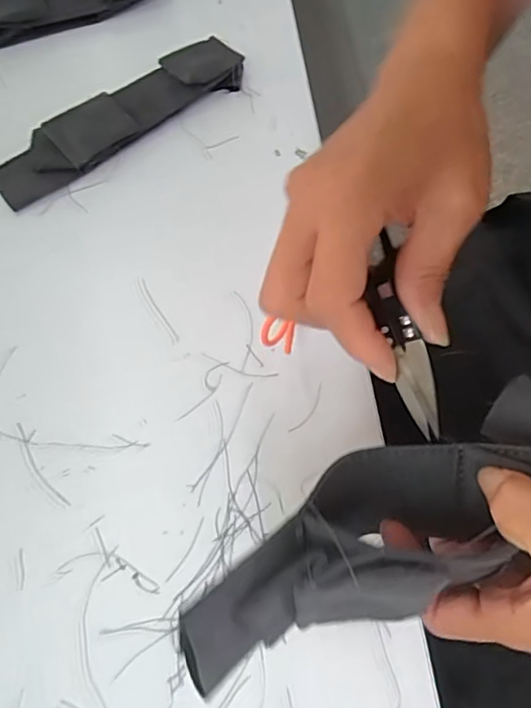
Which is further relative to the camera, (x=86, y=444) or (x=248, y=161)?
(x=248, y=161)

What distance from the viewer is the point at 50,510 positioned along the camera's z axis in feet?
1.022

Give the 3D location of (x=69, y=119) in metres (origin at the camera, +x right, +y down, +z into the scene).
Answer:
(-0.139, -0.167, 0.392)

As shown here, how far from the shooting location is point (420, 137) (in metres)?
0.185

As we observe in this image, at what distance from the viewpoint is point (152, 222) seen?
0.376 m

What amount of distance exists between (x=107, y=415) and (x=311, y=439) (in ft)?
0.384

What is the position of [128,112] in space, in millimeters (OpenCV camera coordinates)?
(-99, -174, 397)

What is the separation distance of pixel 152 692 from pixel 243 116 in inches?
14.05

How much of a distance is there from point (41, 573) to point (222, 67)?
346 mm

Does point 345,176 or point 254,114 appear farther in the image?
point 254,114

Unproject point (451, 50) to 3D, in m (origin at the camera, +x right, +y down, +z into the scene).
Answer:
(0.070, -0.114, 0.202)

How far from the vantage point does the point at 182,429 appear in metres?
0.325

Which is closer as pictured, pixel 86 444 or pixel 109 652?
pixel 109 652

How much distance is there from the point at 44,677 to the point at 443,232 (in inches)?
10.66

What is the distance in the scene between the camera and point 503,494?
0.653 ft

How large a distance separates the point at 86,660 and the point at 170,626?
42 millimetres

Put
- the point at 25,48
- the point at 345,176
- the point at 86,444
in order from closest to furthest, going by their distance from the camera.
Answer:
1. the point at 345,176
2. the point at 86,444
3. the point at 25,48

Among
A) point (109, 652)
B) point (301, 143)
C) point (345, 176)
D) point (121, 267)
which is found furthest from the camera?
point (301, 143)

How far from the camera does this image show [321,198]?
187 millimetres

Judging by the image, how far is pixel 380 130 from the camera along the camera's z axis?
0.185 metres

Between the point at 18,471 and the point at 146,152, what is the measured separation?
224 mm

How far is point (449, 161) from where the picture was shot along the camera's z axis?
0.615ft

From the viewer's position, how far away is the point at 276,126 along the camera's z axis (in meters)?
0.406
